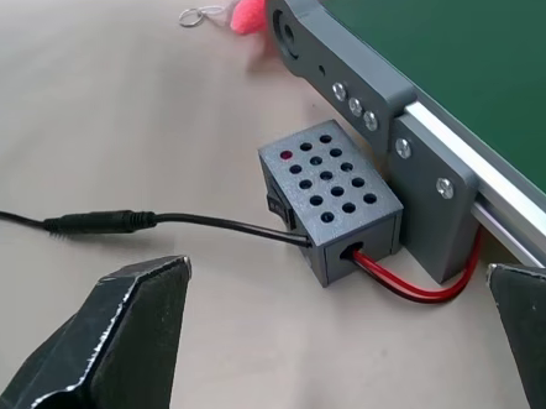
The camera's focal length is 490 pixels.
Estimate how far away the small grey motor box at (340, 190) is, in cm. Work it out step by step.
Physical size ≈ 4.3 cm
Endpoints: (288, 227), (373, 168)
Apparent size = √((373 - 288)² + (227 - 168)²) = 103 px
Depth = focal length × physical size / apparent size = 490 × 4.3 / 103 = 20.5 cm
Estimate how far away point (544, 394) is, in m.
0.083
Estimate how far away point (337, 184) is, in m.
0.199
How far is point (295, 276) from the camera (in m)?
0.214
